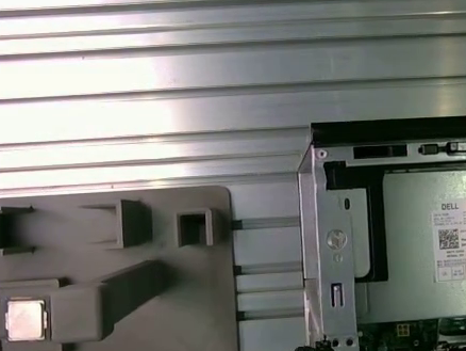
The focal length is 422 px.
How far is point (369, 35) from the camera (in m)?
0.382
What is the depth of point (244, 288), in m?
0.371
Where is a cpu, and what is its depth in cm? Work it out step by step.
Pixel: (24, 318)
Edge pixels: (26, 299), (26, 340)
Apparent size = 340 - 299 = 41 px
Real size ≈ 3.4 cm
Distance = focal length * real size / apparent size = 422 * 3.4 / 41 = 35.0 cm
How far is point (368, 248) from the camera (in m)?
0.205
